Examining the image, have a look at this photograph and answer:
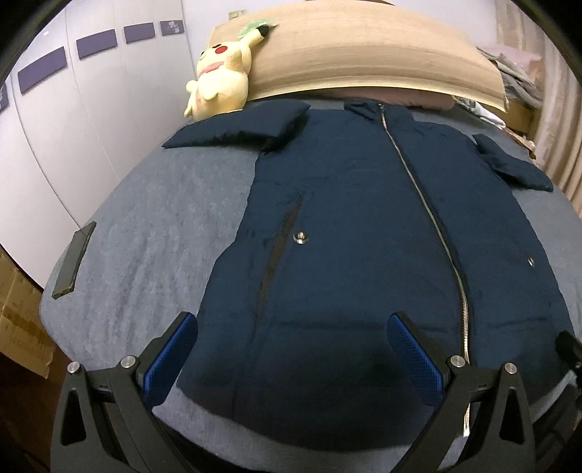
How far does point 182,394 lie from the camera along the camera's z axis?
13.8 cm

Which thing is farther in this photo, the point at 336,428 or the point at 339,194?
the point at 339,194

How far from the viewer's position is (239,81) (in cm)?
49.5

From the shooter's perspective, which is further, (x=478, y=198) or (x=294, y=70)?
(x=294, y=70)

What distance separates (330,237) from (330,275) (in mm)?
43

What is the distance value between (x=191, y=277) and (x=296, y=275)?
0.113 m

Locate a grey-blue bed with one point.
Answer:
[153,233]

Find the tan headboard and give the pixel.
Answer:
[363, 55]

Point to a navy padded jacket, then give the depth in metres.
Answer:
[356, 218], 0.225 metres

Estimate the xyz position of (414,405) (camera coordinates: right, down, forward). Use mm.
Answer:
(84, 107, 106)

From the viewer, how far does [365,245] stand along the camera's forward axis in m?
0.198

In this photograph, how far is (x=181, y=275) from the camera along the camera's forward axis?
21.7 centimetres

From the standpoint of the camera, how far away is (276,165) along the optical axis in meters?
0.322

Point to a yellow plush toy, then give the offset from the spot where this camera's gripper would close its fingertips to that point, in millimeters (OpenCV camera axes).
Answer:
(219, 78), offset (-196, -499, 325)

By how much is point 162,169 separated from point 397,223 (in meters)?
0.442

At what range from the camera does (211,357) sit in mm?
147

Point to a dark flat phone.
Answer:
(74, 259)

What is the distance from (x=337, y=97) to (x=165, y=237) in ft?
2.372

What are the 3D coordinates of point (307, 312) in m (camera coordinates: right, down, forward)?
(0.013, 0.049, 0.163)

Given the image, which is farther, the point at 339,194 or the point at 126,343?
the point at 339,194

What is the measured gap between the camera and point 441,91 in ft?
1.633

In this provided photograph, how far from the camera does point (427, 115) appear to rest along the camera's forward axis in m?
0.545
